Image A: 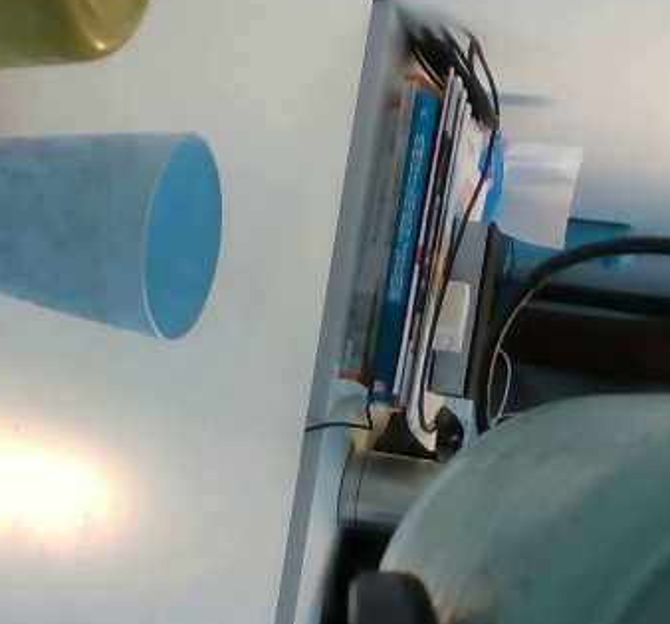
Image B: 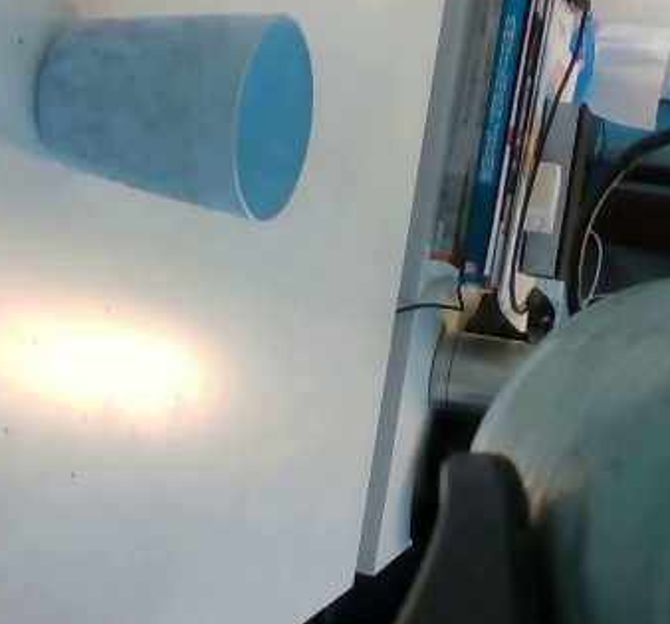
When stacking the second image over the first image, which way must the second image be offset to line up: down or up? down
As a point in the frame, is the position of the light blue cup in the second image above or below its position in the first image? above
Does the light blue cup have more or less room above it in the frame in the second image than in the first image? less
